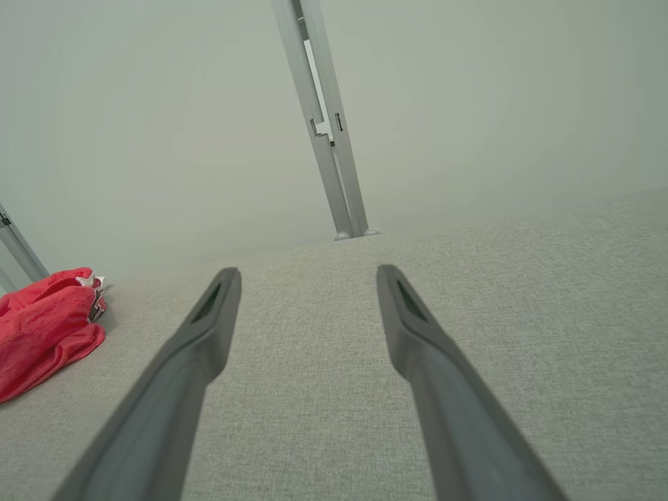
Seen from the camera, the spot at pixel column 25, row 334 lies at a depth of 0.338 m.
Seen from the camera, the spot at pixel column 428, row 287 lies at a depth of 0.342 m.
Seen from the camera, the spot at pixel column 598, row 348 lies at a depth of 0.248 m.
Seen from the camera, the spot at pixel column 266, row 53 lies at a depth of 0.654 m.
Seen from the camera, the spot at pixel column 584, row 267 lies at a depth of 0.322 m.
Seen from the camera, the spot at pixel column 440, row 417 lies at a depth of 0.070 m.
